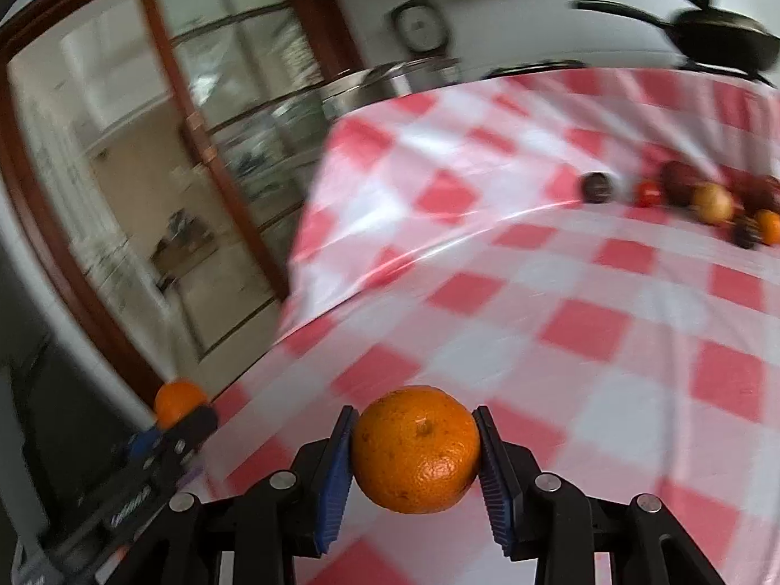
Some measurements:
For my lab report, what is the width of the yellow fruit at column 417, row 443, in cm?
3.8 centimeters.
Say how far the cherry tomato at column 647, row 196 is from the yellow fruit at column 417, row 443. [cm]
40.0 centimeters.
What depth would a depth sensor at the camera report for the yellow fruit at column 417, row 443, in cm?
9.2 centimeters.
